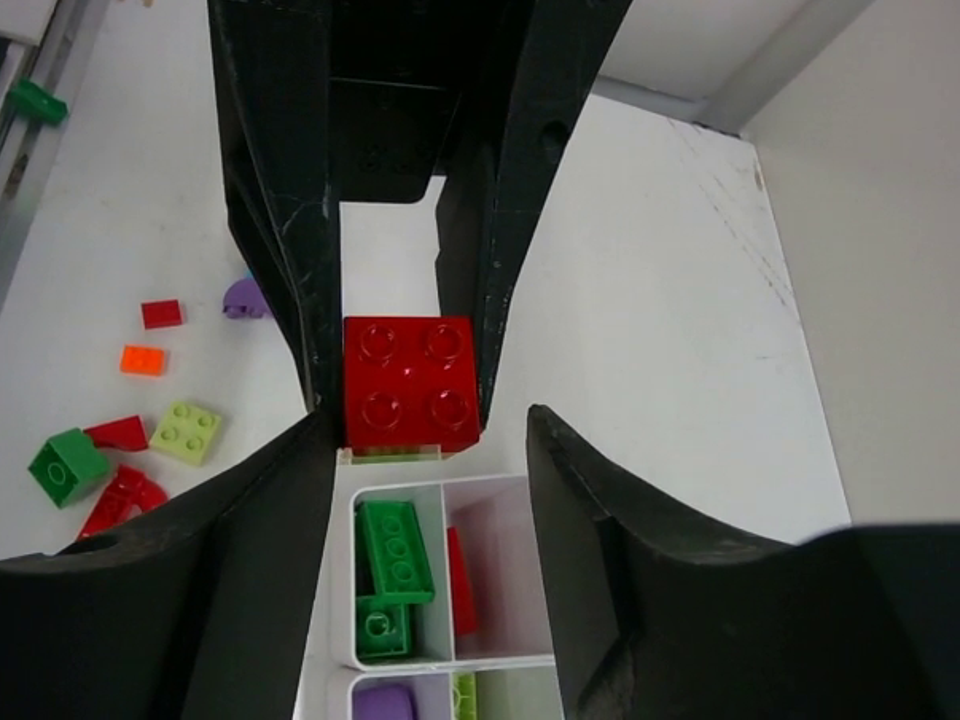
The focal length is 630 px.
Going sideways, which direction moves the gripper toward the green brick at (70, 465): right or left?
left
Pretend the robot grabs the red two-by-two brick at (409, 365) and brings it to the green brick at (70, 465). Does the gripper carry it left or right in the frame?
left
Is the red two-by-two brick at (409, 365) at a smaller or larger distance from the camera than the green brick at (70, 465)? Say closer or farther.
closer
